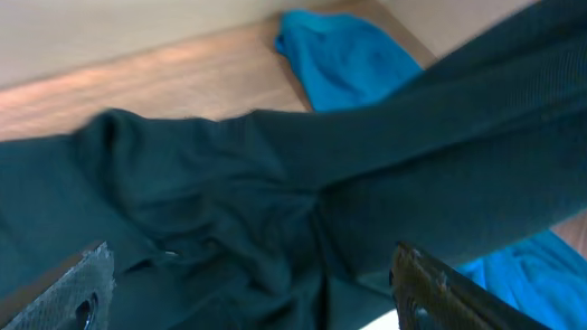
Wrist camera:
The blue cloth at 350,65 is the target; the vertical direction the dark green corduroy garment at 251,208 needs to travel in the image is up.
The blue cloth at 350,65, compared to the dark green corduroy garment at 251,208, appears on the right side in the image.
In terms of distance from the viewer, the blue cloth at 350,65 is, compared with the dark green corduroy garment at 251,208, farther.
